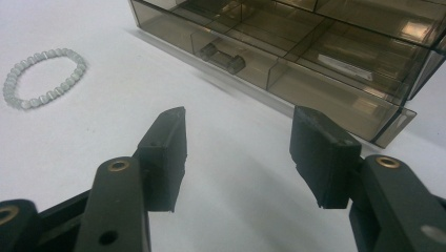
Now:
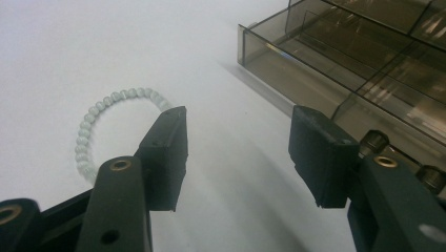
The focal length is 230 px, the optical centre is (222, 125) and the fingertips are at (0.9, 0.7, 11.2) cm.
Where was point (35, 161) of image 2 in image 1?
out of view
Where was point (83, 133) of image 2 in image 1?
[10, 80]
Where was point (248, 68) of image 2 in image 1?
[146, 30]
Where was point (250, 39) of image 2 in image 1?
[140, 5]
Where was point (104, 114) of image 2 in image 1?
[29, 70]
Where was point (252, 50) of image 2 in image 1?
[149, 17]
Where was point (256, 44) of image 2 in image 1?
[148, 10]
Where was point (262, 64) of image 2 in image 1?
[159, 27]
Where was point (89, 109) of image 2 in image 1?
[15, 65]
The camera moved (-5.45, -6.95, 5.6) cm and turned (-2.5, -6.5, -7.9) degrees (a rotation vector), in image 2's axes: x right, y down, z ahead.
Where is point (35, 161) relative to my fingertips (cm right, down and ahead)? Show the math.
Same point in image 1: out of view, so can't triangulate
Estimated depth ≈ 13.0 cm
Right of the camera = (x - centre x) × depth / focal length = (35 - 222) × 13.0 / 230 = -10.6 cm
Down from the camera = (y - centre y) × depth / focal length = (161 - 125) × 13.0 / 230 = 2.0 cm
Offset = (right, down, depth) - fingertips = (-10.6, 2.0, 13.0) - (0.9, 0.7, 11.2) = (-11.5, 1.3, 1.8) cm
Between the fingers? no
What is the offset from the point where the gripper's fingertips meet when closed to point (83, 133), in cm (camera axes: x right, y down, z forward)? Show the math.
Same point in image 1: (10, 80)
Lens distortion: small
Corrected for the turn = (10, 80) rotated by (2.5, 6.5, 7.9) degrees = (60, 49)
Disparity in y = 49 - 133 = -84 px
Pixels from centre = 49 - 125 = -76 px
Depth = (focal length × move down - pixels from centre × move ahead) / disparity = (230 × (-6.95) - (-76) × 5.6) / (-84) = (-1598.5 - (-425.6)) / (-84) = -1172.9 / (-84) = 14.0 cm
Right of the camera = (x - centre x) × depth / focal length = (83 - 222) × 14.0 / 230 = -8.5 cm
Down from the camera = (y - centre y) × depth / focal length = (133 - 125) × 14.0 / 230 = 0.5 cm
Offset = (right, down, depth) - fingertips = (-8.5, 0.5, 14.0) - (0.9, 0.7, 11.2) = (-9.4, -0.2, 2.8) cm
Between the fingers? no
